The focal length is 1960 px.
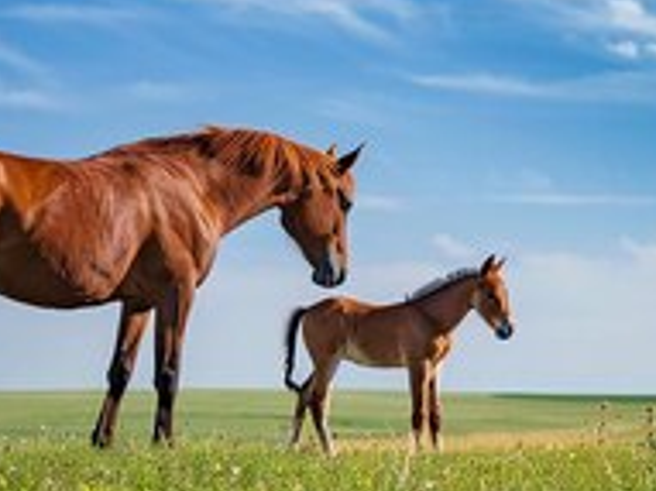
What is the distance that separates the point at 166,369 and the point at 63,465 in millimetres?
2725

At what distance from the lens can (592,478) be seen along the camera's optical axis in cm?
1371

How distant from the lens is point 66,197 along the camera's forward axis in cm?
1663

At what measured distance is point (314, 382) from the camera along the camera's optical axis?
2156 centimetres

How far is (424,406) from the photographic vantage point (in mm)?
20849

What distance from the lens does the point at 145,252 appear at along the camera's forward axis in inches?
685

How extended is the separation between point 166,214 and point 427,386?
474 cm

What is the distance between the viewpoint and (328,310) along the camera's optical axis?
22234 millimetres

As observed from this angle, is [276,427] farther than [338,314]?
Yes

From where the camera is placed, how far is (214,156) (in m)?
18.6

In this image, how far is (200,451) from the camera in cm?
1551

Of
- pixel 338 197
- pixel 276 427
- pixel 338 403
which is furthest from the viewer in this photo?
pixel 338 403

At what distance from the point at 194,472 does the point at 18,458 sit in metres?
1.65

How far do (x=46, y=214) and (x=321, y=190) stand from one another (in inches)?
142

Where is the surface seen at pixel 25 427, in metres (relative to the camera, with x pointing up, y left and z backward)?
(-2.91, 4.80, -31.73)

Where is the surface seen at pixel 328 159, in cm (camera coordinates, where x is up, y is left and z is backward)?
(84, 0, -1930)

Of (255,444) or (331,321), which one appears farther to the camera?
(331,321)

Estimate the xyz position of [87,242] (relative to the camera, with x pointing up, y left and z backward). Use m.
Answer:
(0.03, 2.01, -16.72)

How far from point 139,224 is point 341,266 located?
3.12m

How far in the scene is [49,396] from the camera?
4877 centimetres

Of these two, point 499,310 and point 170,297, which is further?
point 499,310

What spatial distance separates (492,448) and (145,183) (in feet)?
14.9

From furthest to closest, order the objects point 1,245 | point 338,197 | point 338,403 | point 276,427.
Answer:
point 338,403
point 276,427
point 338,197
point 1,245
